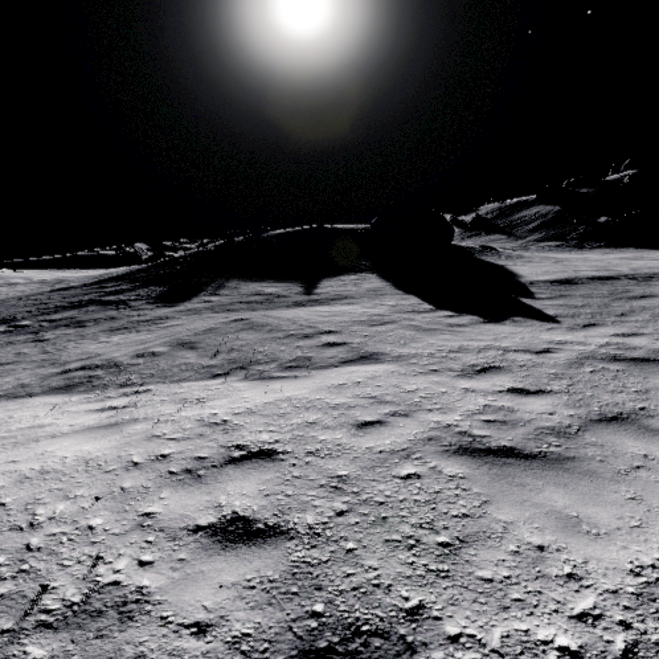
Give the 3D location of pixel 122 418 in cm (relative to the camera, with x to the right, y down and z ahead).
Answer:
(-261, 113, 561)

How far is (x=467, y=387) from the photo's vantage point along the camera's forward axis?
5.85m

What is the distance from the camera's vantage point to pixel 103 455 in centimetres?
428

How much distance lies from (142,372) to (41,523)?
5788 mm

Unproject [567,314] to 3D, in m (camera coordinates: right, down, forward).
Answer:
(6.03, -0.38, 10.32)

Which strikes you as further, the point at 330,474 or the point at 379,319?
the point at 379,319

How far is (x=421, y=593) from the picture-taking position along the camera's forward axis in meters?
2.49

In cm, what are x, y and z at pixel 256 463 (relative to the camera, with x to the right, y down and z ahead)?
(-66, 123, 399)

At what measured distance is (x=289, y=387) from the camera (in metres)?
6.31

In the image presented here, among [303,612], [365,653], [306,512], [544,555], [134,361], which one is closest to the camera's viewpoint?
[365,653]

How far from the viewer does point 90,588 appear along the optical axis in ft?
8.78

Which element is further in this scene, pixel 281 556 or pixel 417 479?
pixel 417 479

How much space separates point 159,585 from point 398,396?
11.7 feet

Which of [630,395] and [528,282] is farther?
[528,282]

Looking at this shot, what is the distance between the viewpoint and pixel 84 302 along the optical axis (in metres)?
20.7

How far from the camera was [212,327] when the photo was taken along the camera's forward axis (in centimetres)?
1155

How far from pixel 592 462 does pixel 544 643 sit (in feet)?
6.97

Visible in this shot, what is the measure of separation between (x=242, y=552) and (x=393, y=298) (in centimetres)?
1234

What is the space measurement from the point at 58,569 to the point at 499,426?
3.97 m

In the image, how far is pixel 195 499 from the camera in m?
3.49

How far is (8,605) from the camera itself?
2590mm

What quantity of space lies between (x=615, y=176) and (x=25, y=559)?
8810cm

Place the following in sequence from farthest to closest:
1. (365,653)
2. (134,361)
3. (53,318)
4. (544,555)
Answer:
(53,318) → (134,361) → (544,555) → (365,653)
